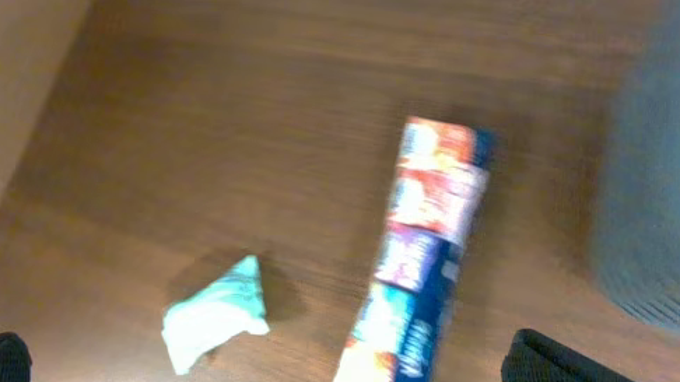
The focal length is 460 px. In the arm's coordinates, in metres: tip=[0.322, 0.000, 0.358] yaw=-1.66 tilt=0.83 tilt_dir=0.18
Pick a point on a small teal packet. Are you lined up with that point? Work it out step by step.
Small teal packet: at (223, 312)
Spot straight below the gripper: (388, 355)
Offset right in the image ~ -0.159 m
Offset up in the image ~ 0.039 m
Image right, in the arm's axes = (cos(yaw), sin(yaw)) = (cos(-1.66), sin(-1.66)) = (-0.089, -0.996)
Image up, in the arm's axes = (-sin(yaw), cos(yaw)) = (0.996, -0.089)
Move = offset right * image right + offset up * image up = -0.159 * (-0.089, -0.996) + 0.039 * (0.996, -0.089) = (0.053, 0.155) m
New position = tip + move = (0.322, 0.000) + (0.053, 0.155) = (0.375, 0.155) m
Length of the move = sqrt(0.053**2 + 0.155**2) = 0.164 m
Lined up (within 0.02 m)? 0.164 >= 0.02, so no
